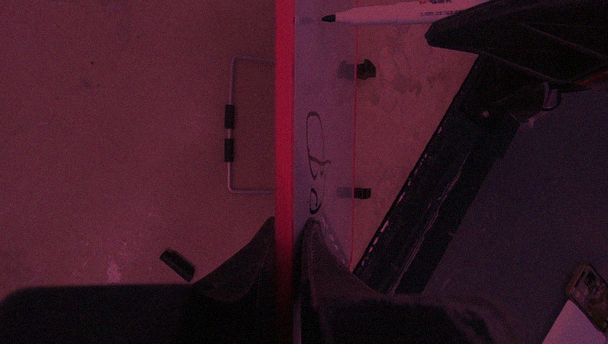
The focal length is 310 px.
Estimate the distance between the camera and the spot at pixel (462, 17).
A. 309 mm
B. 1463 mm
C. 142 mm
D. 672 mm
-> C. 142 mm
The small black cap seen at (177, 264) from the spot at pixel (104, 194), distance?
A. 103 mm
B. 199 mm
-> A. 103 mm
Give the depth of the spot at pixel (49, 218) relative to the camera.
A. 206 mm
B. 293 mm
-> B. 293 mm
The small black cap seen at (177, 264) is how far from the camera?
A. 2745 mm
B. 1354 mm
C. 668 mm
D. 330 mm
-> D. 330 mm
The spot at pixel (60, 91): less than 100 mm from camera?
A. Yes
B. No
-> B. No
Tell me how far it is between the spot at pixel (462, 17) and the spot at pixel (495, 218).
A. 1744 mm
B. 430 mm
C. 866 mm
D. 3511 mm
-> B. 430 mm
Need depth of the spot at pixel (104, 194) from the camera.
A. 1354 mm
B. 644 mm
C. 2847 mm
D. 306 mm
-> D. 306 mm
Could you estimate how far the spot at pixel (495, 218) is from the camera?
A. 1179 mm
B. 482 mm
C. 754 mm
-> B. 482 mm
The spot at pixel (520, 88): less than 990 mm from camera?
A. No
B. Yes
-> B. Yes
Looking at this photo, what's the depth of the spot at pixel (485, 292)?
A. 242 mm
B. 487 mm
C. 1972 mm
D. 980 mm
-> B. 487 mm
